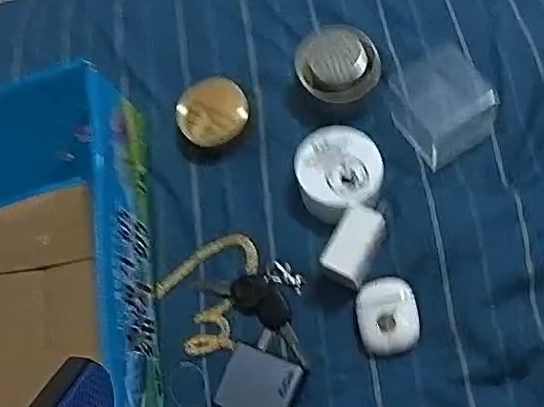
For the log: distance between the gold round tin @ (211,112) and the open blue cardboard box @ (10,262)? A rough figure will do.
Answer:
251 mm
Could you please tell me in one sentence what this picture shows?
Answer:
Various small items, including round containers, a set of keys and a clear plastic cube, are spread on a striped blue cloth beside an open box.
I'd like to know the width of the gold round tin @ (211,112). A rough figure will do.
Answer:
71 mm
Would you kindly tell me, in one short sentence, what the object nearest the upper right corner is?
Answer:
It is a clear, see-through cube that looks like plastic.
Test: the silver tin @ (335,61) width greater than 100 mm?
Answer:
No
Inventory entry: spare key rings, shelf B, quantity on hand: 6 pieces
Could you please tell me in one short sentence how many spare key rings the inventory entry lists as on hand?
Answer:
The entry lists 6 pieces on hand.
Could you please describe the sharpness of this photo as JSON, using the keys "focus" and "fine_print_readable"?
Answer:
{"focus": "soft and somewhat blurry", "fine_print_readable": false}
